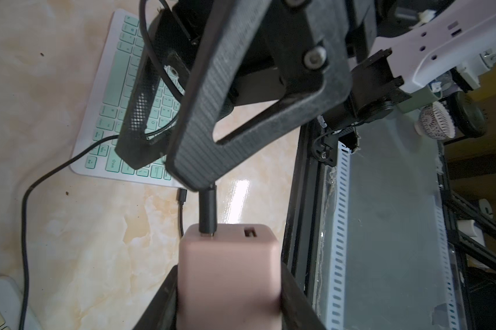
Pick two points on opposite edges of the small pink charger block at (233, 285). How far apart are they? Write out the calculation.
True size: about 3.8 cm
Edge pixels: (177, 285), (280, 285)
Apparent size = 280 - 177 = 103 px
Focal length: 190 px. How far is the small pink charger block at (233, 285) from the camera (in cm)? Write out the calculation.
Distance from the camera = focal length * true size / apparent size = 190 * 3.8 / 103 = 7.0 cm
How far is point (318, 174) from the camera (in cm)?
38.7
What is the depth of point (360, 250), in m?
0.38
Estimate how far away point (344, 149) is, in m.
0.43
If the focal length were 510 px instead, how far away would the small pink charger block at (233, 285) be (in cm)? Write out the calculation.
Distance from the camera = focal length * true size / apparent size = 510 * 3.8 / 103 = 18.8 cm
